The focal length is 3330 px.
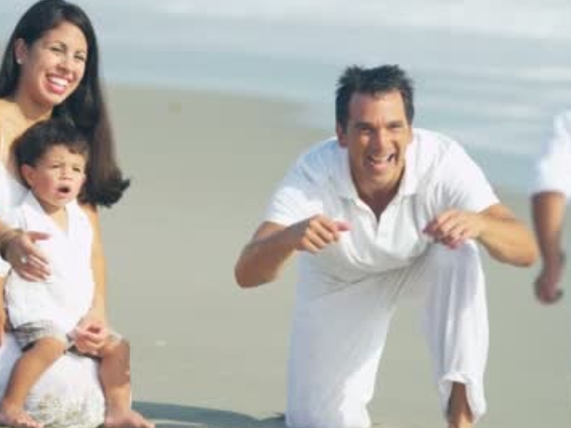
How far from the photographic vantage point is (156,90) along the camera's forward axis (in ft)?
76.9

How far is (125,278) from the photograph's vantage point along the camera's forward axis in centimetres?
1436

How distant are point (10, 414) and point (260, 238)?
969 mm

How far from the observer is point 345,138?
10291 mm

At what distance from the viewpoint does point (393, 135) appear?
10.0m

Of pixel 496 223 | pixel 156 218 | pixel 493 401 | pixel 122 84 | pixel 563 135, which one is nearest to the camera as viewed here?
pixel 563 135

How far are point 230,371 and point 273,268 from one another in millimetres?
2353

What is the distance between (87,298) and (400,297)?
1.26 meters

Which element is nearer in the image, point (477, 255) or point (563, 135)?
point (563, 135)

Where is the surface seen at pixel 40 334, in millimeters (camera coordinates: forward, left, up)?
(9805, 721, -354)

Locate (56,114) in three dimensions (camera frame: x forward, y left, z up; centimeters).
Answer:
(1045, 72, 31)

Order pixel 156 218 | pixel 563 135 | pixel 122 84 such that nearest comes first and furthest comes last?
pixel 563 135
pixel 156 218
pixel 122 84

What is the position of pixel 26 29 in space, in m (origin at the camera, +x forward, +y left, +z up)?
(10.23, 0.80, 0.57)

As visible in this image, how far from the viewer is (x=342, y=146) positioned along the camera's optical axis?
10.4 m

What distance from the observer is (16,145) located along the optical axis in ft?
32.9

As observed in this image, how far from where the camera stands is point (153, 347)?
41.6ft

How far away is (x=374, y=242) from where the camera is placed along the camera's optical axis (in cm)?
1044

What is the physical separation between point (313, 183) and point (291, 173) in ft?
0.30

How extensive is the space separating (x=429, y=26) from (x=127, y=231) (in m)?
16.5

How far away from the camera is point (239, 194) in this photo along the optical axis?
17.8 metres

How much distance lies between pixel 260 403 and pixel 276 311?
92.9 inches

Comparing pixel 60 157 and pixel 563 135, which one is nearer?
pixel 563 135

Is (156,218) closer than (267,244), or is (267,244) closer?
(267,244)
